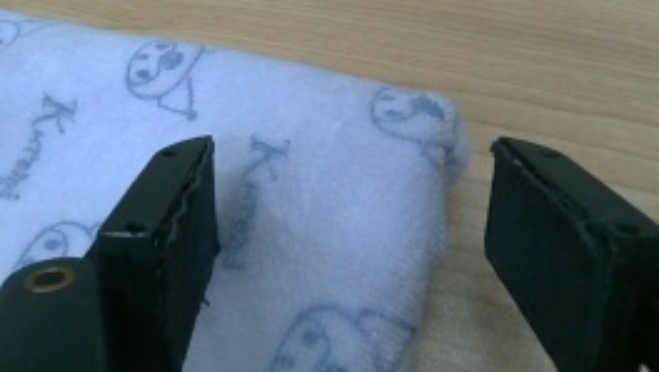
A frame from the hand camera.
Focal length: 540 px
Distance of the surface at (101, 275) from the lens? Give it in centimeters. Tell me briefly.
The camera sees the surface at (101, 275) at a depth of 6 centimeters.

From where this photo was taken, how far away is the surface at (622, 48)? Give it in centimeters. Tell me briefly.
Along the camera's viewing axis, the surface at (622, 48) is 14 centimeters out.

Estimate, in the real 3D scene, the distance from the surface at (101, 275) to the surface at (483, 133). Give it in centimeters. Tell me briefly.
The surface at (483, 133) lies at a distance from the surface at (101, 275) of about 10 centimeters.

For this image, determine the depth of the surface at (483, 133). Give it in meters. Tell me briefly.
The distance from the camera to the surface at (483, 133) is 0.14 meters.

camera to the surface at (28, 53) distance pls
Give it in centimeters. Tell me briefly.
From the lens, the surface at (28, 53) is about 13 centimeters away.

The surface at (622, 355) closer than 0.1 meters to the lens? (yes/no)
Yes

